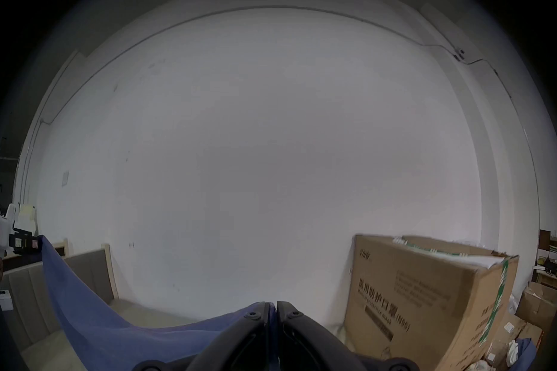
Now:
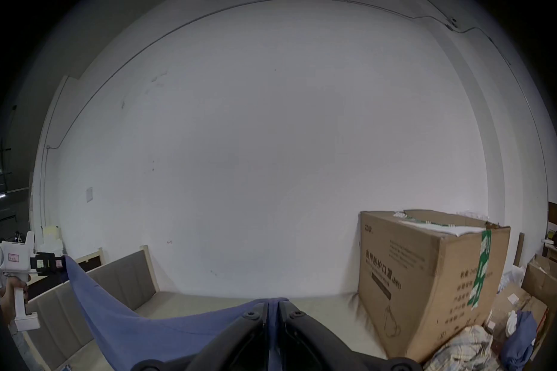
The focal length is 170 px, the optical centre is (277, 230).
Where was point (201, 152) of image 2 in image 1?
[180, 144]
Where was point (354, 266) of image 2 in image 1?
[343, 296]
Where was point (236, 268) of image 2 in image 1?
[202, 286]
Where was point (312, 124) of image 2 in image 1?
[311, 126]
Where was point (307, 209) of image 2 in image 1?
[294, 225]
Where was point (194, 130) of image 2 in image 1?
[177, 119]
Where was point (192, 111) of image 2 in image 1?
[180, 98]
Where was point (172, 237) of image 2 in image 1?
[135, 239]
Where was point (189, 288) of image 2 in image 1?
[149, 300]
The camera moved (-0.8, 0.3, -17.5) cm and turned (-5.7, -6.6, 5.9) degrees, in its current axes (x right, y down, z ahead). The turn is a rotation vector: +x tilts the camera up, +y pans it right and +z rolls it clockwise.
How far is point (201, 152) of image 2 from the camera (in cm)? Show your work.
In image 1: (180, 144)
Lens distortion: too large to triangulate
Depth ≈ 93.9 cm
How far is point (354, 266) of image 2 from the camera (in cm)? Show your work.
In image 1: (343, 296)
Lens distortion: too large to triangulate
Depth ≈ 94.6 cm
